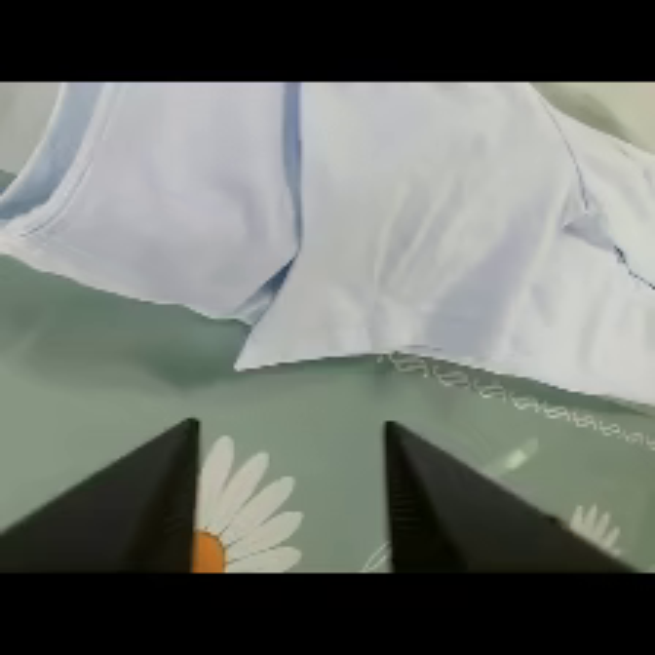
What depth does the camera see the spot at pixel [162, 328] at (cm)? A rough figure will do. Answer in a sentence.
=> The range from the camera to the spot at pixel [162, 328] is 27 centimetres.
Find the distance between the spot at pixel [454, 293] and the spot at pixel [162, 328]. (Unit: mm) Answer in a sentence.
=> The 3D distance between the spot at pixel [454, 293] and the spot at pixel [162, 328] comes to 162 millimetres.
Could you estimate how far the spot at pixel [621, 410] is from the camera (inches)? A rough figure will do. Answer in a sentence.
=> Along the camera's viewing axis, the spot at pixel [621, 410] is 19 inches out.
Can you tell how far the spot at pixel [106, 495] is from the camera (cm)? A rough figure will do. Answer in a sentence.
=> Looking through the camera, the spot at pixel [106, 495] is about 8 centimetres away.
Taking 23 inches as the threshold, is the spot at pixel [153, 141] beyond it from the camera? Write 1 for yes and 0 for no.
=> 0
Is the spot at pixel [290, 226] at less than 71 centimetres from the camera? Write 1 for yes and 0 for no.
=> 1
